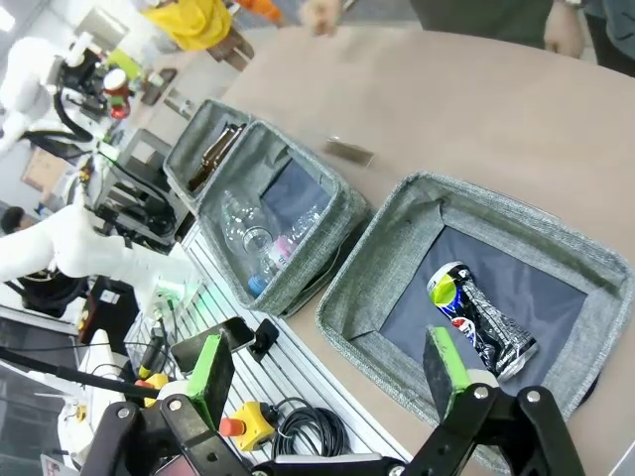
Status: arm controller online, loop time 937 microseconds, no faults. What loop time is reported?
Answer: The reported loop time is 937 microseconds.
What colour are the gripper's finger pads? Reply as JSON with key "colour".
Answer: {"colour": "green"}
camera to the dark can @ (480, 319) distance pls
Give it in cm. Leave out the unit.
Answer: 32.4
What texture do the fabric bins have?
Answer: The fabric bins have a woven, mottled grey texture.
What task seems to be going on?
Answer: A robot gripper seems to be sorting cans and bottles into separate fabric bins.
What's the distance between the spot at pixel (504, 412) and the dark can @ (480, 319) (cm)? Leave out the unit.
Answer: 25.9
